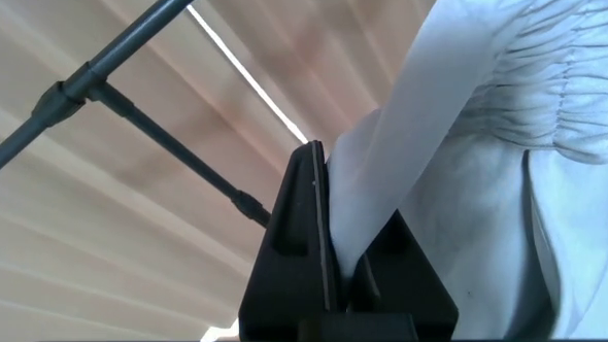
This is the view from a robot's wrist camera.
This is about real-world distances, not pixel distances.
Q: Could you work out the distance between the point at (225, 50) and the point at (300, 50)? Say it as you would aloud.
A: sixteen centimetres
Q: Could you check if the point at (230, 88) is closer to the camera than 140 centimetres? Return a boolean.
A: true
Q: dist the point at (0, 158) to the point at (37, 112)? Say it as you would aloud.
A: eight centimetres
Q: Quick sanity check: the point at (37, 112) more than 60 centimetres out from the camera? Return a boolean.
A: false
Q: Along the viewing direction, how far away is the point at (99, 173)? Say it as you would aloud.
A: seventy centimetres
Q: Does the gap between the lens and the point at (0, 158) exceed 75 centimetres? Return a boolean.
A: false
